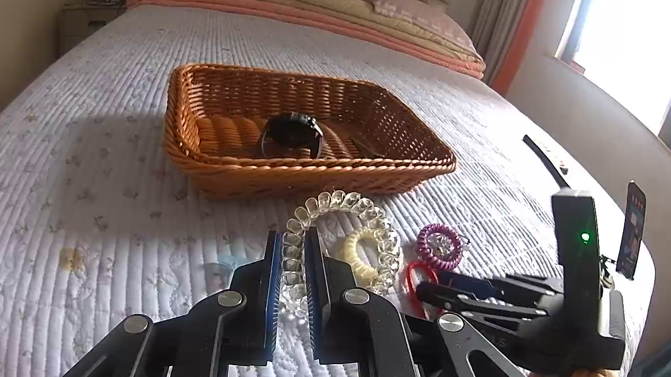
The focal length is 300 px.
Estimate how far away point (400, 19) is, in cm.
116.7
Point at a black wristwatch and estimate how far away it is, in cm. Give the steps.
Location: (293, 130)
Opposite edges: (260, 134), (323, 136)
Size in pixels = sqrt((323 - 260)**2 + (136 - 134)**2) = 63 px
Real size ~ 6.0 cm
Distance = focal length * real size / size in pixels = 300 * 6.0 / 63 = 28.6 cm
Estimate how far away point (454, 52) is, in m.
1.319
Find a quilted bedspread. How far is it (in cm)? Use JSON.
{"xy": [66, 226], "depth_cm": 18.0}
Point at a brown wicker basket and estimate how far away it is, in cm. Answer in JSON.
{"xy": [378, 146], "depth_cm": 38.2}
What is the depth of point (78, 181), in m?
0.217
